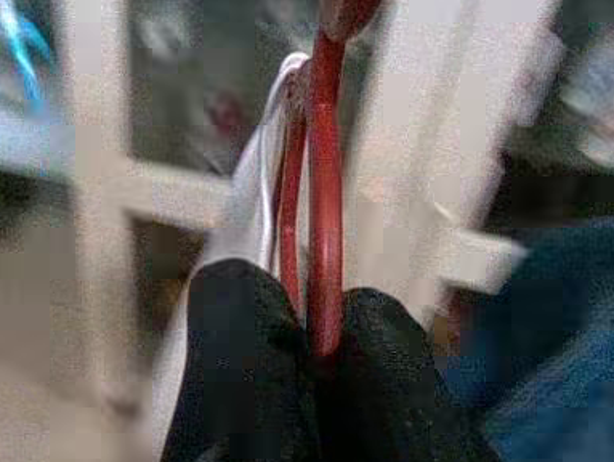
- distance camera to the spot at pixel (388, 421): 7 cm
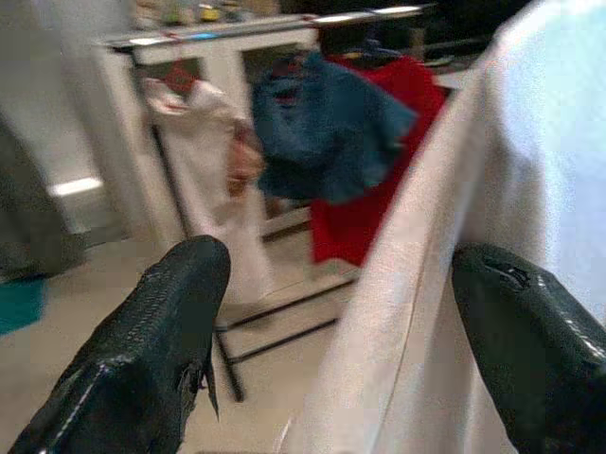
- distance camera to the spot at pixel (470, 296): 9 cm
